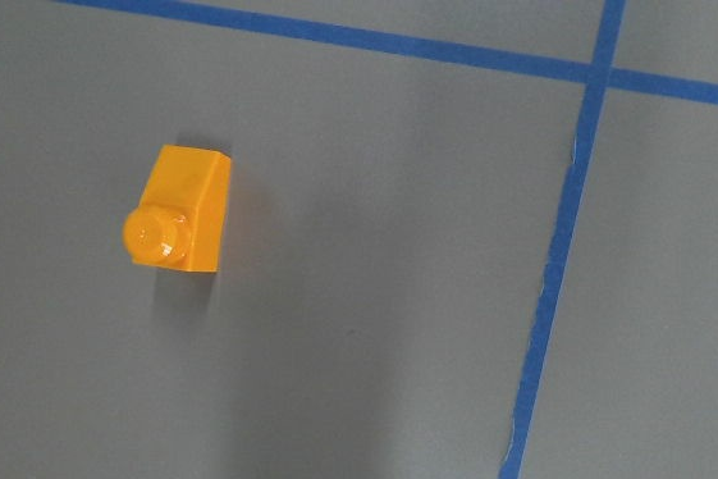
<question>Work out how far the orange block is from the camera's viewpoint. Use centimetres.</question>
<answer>approx. 27.8 cm</answer>
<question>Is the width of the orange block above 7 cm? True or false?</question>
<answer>false</answer>
